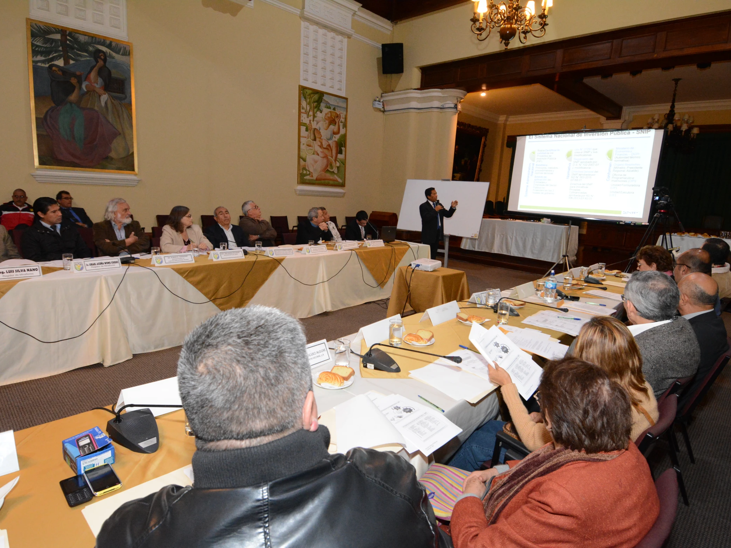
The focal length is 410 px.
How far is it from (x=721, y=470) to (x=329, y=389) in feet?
7.31

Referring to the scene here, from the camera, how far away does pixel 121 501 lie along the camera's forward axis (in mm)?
926

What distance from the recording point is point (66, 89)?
4.88m

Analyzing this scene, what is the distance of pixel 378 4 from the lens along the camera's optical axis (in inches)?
301

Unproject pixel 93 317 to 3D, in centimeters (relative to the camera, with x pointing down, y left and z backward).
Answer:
(30, 189, -295)

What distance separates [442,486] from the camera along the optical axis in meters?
1.29

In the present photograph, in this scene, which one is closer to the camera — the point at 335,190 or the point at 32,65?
the point at 32,65

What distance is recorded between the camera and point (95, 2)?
4939 mm

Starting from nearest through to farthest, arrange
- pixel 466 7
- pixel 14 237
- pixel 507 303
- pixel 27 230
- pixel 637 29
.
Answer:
pixel 507 303
pixel 27 230
pixel 14 237
pixel 637 29
pixel 466 7

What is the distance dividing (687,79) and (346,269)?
7.71 meters

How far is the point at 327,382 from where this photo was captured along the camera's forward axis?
1485 mm

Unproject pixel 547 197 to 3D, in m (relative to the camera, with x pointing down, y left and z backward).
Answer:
(-0.87, -2.08, -4.66)

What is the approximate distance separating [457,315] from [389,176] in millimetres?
6550

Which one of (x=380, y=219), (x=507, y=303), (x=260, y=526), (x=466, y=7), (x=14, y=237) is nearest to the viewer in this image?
(x=260, y=526)

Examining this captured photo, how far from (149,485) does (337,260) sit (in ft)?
11.6

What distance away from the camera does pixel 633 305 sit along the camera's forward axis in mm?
1937

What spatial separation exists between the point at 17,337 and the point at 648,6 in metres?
7.31

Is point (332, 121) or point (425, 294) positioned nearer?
point (425, 294)

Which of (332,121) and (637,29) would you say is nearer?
(637,29)

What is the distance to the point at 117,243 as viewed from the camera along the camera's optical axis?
3970 millimetres

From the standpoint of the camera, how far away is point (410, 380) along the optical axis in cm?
160

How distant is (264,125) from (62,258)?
417 cm

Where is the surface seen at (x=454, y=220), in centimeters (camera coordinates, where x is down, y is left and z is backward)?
(-88, -147, -679)
